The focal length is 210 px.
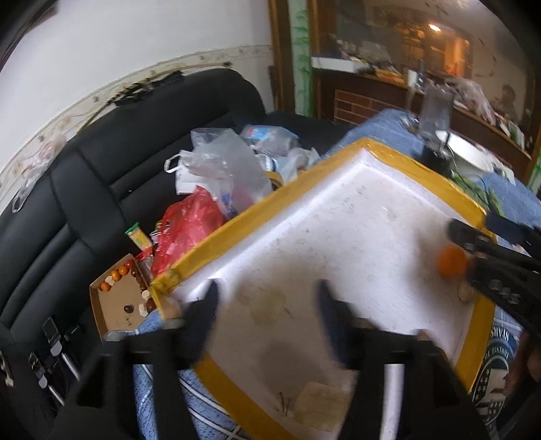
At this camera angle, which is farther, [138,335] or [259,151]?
[259,151]

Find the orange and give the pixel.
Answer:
(451, 266)

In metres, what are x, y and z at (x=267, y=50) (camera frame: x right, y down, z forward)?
(-0.004, -1.233, 1.056)

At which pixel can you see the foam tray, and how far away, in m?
(338,217), 0.213 m

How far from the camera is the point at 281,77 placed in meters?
1.003

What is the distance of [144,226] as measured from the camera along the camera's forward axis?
654 millimetres

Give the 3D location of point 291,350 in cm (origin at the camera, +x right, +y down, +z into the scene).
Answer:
(1.7, 8.8, 13.3)

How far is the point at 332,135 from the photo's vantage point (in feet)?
2.772

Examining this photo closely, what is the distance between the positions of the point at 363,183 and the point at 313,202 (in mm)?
85

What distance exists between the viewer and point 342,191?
23.9cm

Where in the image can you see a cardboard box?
[123,305]

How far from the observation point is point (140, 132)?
59.8cm

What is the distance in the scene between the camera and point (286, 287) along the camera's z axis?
0.546ft

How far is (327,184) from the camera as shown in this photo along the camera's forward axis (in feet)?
0.775

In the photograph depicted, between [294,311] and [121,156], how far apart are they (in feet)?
2.448

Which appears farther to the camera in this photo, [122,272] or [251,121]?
[251,121]

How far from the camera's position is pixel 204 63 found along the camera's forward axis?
825mm

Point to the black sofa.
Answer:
(68,203)

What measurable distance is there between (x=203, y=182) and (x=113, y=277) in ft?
1.414

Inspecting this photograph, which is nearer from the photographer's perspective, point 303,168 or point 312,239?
point 312,239
